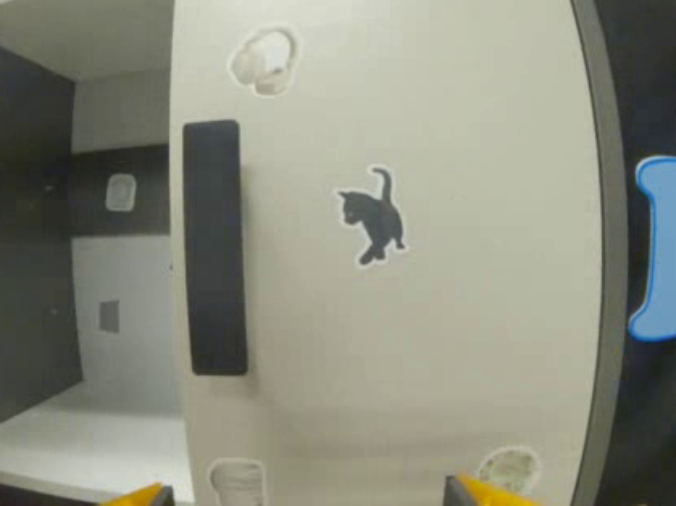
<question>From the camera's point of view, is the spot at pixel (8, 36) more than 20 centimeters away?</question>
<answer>Yes.</answer>
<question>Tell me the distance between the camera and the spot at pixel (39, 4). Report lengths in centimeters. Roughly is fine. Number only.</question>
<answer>35</answer>
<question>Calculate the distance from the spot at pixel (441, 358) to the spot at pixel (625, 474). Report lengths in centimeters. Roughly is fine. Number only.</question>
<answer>70</answer>
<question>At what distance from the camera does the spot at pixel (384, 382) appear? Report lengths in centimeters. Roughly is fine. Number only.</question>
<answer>27</answer>
